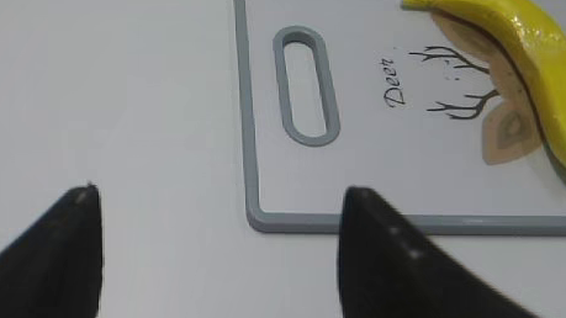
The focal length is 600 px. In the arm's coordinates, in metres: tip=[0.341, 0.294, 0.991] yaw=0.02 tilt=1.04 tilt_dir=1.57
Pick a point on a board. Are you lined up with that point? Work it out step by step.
Board: pixel (366, 152)
Spot straight below the gripper: below the picture
Gap right in the picture ≈ 0.113 m
Gap up in the picture ≈ 0.165 m
Picture right, in the arm's axes = (cos(yaw), sin(yaw)) = (cos(0.02), sin(0.02)) = (1.000, 0.020)
Picture up, in the arm's axes = (-sin(yaw), cos(yaw)) = (-0.020, 1.000)
Move = gap right × picture right + gap up × picture up = 0.113 × (1.000, 0.020) + 0.165 × (-0.020, 1.000) = (0.110, 0.167) m
Target = tip + move = (0.341, 0.294) + (0.110, 0.167) = (0.451, 0.461) m
Length of the move = √(0.110² + 0.167²) = 0.200 m
Lined up (within 0.02 m)? 0.200 ≥ 0.02, so no
